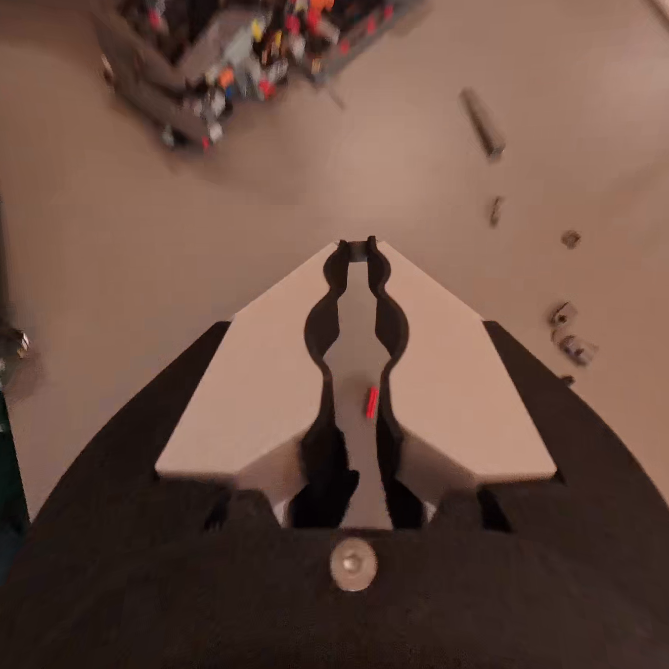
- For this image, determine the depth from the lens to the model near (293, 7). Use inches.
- about 8.5 in
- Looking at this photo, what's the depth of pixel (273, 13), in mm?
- about 211 mm
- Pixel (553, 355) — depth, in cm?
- about 21.7 cm
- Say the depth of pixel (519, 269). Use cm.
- about 22.3 cm
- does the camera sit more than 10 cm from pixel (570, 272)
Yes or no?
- yes
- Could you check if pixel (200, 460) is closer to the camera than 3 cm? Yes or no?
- no
